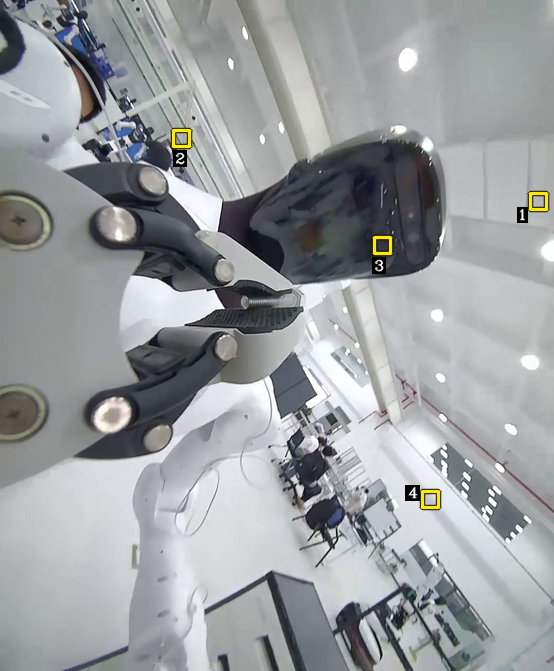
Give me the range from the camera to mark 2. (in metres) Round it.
4.9
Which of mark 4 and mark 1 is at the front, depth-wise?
mark 1
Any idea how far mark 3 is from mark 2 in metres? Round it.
6.3
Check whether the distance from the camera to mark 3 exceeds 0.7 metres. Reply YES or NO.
NO
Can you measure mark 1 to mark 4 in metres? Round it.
5.4
